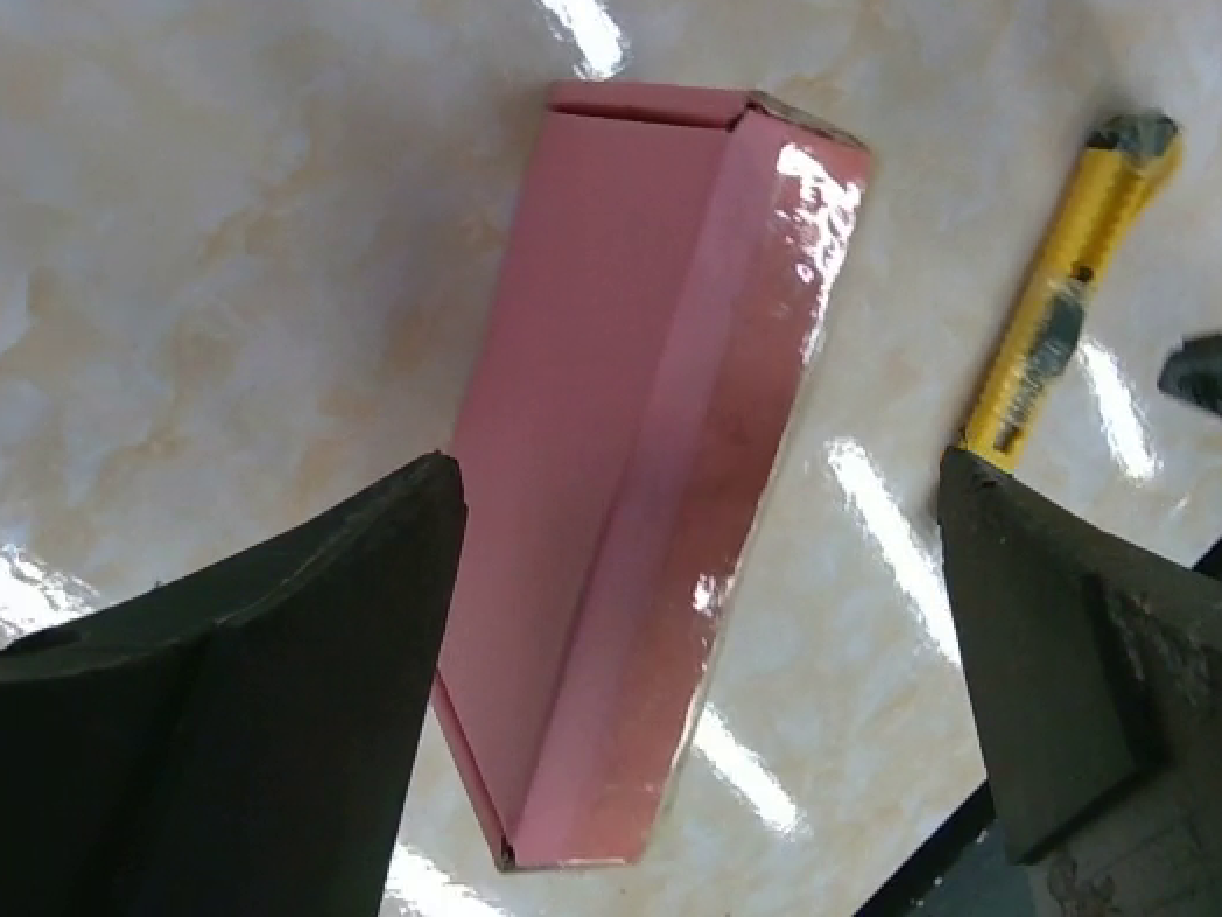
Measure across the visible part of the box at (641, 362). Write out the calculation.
Real size ≈ 12.7 cm
Edges: (496, 857), (722, 91)
Size in the image = √((722 − 496)² + (857 − 91)²) = 799 px
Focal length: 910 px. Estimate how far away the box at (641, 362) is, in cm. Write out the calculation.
Depth = focal length × real size ÷ size in the image = 910 × 12.7 ÷ 799 = 14.5 cm
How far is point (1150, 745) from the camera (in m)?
0.077
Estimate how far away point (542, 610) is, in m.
0.150
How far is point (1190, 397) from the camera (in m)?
0.175
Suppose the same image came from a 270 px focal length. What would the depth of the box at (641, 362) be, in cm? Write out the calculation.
Depth = focal length × real size ÷ size in the image = 270 × 12.7 ÷ 799 = 4.3 cm
